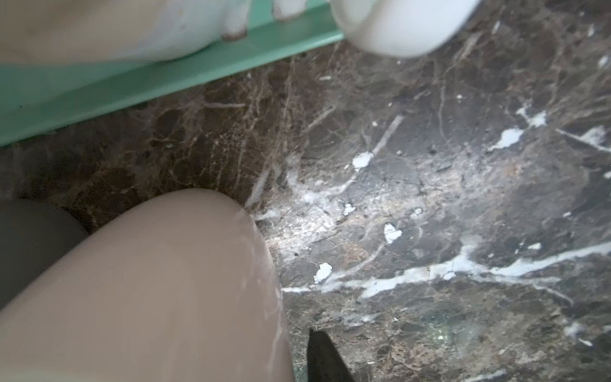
Which is further off, the brown marble table at <504, 200> or pixel <319, 110>?
A: pixel <319, 110>
B: the brown marble table at <504, 200>
B: the brown marble table at <504, 200>
Which is further off, pixel <271, 23> or pixel <453, 157>?
A: pixel <271, 23>
B: pixel <453, 157>
B: pixel <453, 157>
Which is further off, pixel <230, 15> or pixel <380, 152>?
A: pixel <230, 15>
B: pixel <380, 152>
B: pixel <380, 152>
Which is further off, pixel <527, 152> or pixel <543, 16>?
A: pixel <527, 152>
B: pixel <543, 16>
A: pixel <527, 152>
